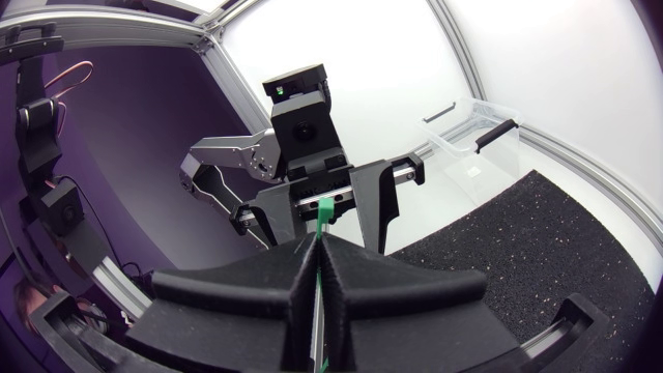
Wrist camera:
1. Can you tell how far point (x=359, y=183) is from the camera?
It's about 15.2 cm away.
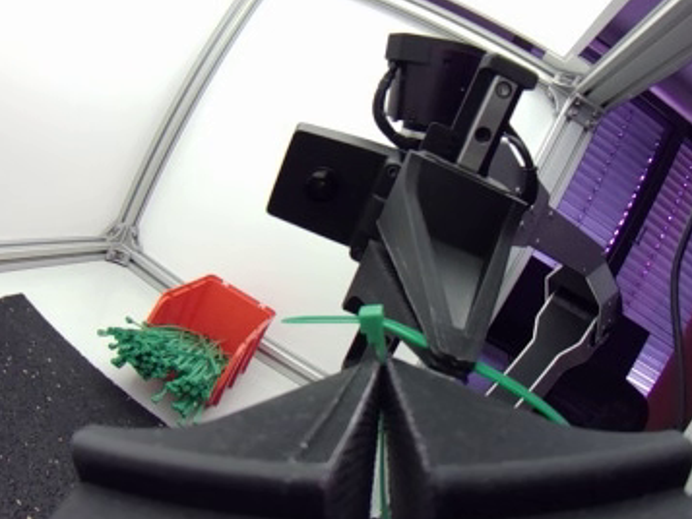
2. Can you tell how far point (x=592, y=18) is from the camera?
It's about 51.5 cm away.
